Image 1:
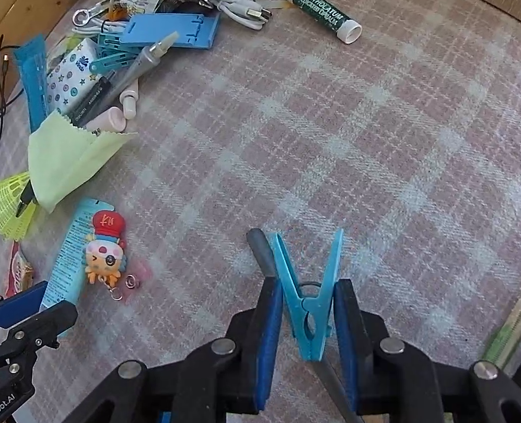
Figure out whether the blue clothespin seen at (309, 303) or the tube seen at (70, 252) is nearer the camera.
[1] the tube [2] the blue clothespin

[2] the blue clothespin

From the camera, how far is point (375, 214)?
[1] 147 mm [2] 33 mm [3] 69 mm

[1] 147 mm

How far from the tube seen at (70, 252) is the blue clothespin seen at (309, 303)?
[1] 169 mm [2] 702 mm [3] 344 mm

[1] 169 mm

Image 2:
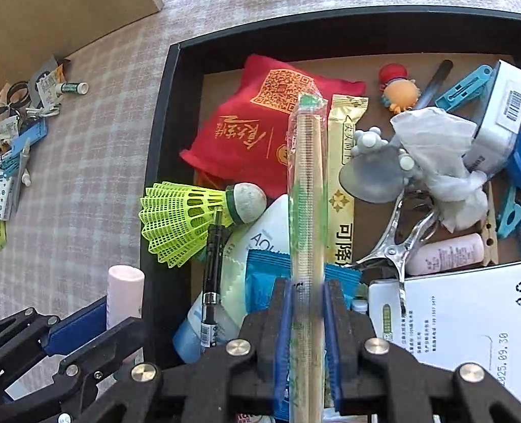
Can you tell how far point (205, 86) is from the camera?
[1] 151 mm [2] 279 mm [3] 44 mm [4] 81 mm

[2] 279 mm

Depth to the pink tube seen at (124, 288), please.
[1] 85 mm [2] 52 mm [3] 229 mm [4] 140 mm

[4] 140 mm

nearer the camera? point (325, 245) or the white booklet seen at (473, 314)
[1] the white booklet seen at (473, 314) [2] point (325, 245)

[2] point (325, 245)

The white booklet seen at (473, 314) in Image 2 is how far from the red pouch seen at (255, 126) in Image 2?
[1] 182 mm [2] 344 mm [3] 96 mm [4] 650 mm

[1] 182 mm

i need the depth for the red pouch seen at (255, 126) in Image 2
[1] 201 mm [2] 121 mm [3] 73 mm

[1] 201 mm

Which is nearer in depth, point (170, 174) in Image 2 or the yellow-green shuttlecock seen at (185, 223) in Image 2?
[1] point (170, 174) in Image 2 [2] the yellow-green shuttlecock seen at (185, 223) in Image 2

[2] the yellow-green shuttlecock seen at (185, 223) in Image 2

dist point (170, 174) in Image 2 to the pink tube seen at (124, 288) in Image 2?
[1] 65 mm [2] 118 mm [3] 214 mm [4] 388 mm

[2] 118 mm

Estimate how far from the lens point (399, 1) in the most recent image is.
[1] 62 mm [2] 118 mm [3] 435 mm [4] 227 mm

[4] 227 mm

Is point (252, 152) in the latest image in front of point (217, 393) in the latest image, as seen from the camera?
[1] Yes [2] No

[2] No

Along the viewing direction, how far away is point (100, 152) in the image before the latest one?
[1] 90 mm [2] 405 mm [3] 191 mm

[3] 191 mm

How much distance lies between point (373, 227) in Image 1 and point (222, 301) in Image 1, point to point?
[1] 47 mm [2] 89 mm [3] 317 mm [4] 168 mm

[2] 89 mm

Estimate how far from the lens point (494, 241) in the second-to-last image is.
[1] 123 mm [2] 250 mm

[1] 123 mm

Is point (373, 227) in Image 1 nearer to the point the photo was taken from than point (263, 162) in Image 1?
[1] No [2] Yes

[2] Yes

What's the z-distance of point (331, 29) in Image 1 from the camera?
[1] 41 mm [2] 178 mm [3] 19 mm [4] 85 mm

[2] 178 mm

